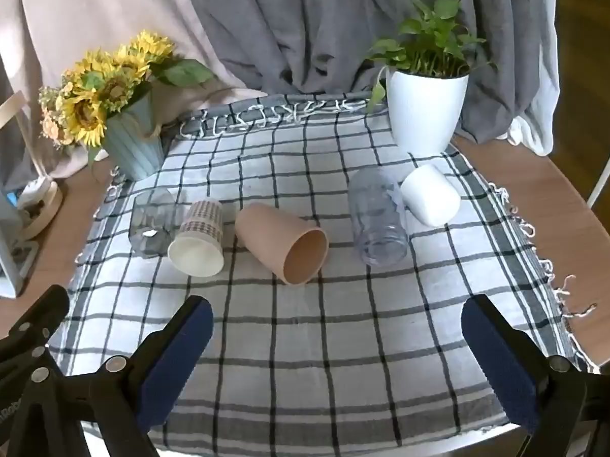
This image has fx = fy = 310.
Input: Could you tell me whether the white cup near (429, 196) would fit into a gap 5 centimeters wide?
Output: No.
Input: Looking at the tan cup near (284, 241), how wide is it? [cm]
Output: That'd be about 6.9 centimeters.
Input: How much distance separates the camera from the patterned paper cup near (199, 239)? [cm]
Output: The patterned paper cup near (199, 239) sits about 34.3 centimeters away.
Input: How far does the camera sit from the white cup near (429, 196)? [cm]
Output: Close to 39.1 centimeters.
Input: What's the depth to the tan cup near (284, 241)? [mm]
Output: It's about 331 millimeters away.
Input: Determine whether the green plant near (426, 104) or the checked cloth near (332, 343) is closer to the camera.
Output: The checked cloth, I think.
